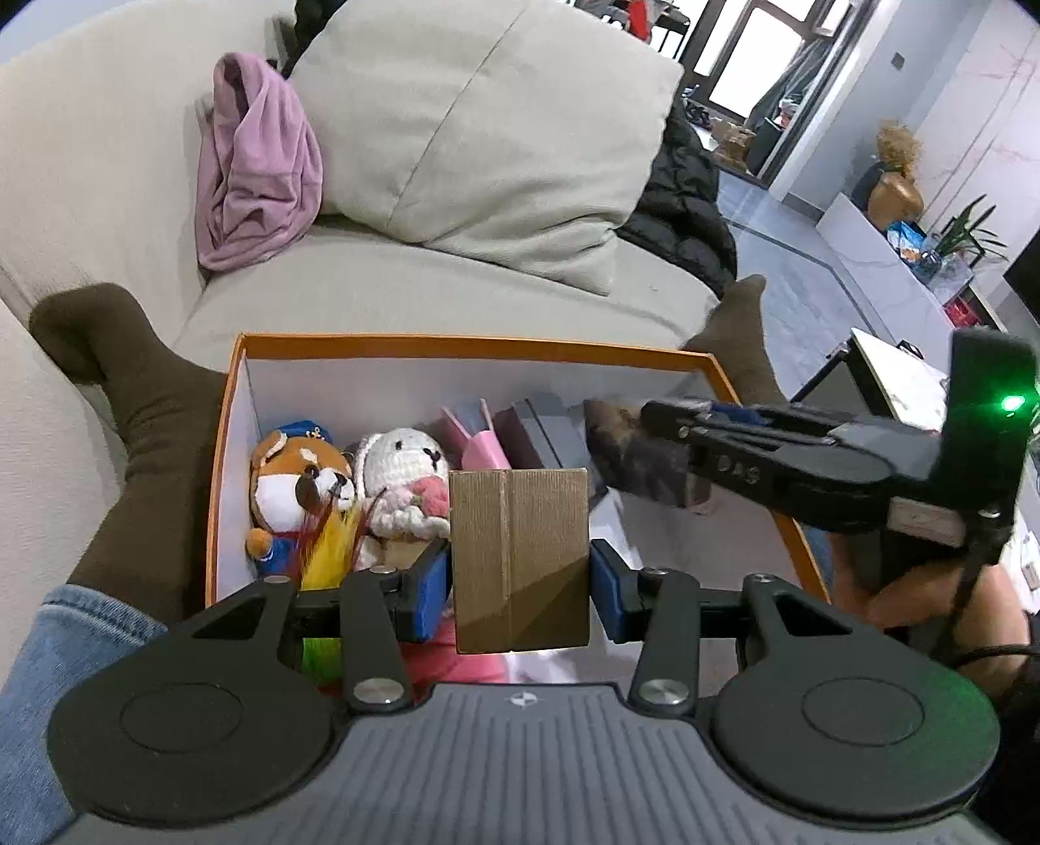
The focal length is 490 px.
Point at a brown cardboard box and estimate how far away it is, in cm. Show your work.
Position in the image: (518, 523)
Opposite edges: (452, 563), (587, 559)
Apparent span = √((587 - 452)² + (563 - 559)²) = 135 px
Actual span ≈ 3.5 cm
Distance from the camera = focal length · actual span / apparent span = 490 · 3.5 / 135 = 12.7 cm
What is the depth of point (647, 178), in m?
0.498
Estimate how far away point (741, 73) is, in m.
2.447
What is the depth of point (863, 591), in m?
0.144
